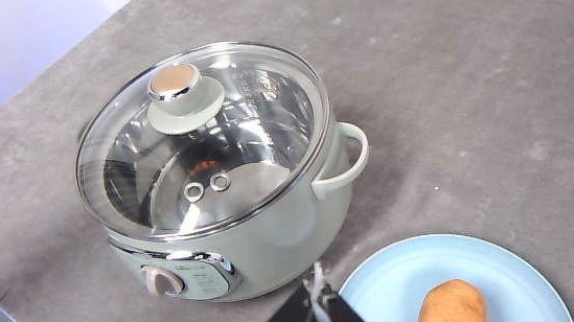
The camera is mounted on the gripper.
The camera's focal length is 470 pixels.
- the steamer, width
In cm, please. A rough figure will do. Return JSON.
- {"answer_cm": 23}
